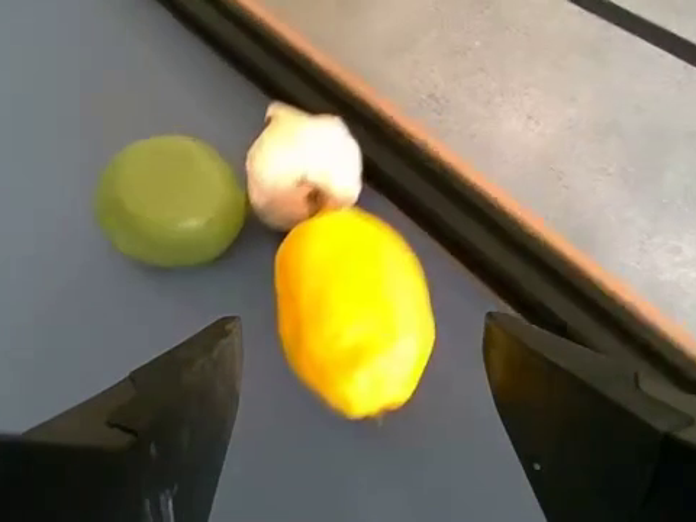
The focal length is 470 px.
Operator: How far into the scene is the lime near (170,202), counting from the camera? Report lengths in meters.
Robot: Roughly 0.160m
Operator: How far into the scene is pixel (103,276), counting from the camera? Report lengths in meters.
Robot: Roughly 0.189m
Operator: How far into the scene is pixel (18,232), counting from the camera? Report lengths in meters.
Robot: Roughly 0.199m
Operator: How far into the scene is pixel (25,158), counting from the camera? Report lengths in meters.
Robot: Roughly 0.214m
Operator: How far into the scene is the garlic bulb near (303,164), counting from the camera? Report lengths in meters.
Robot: Roughly 0.162m
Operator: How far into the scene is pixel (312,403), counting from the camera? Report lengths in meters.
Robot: Roughly 0.168m
